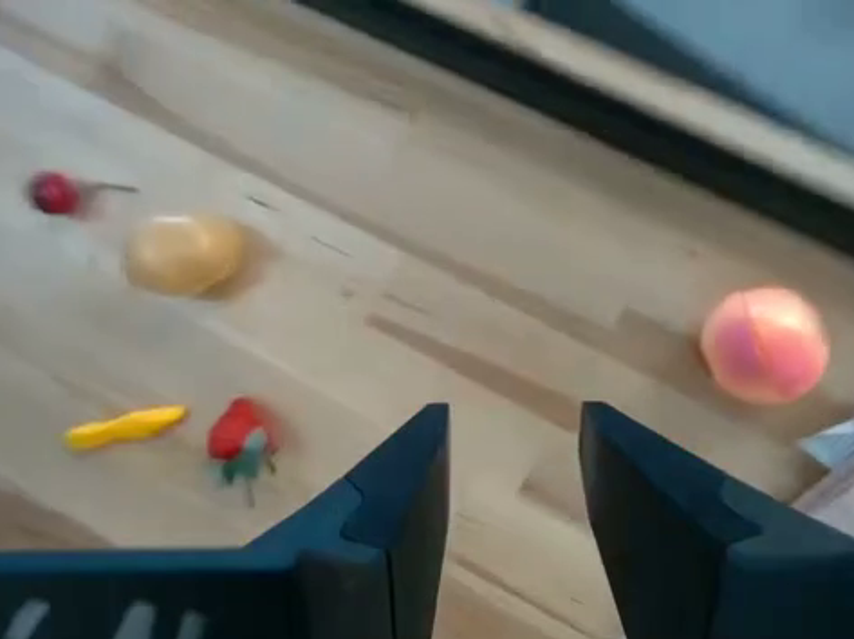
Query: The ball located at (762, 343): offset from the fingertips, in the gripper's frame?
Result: Right by 11.9 centimeters, down by 4.0 centimeters and forward by 14.0 centimeters.
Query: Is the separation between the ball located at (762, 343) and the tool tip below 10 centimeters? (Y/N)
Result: N.
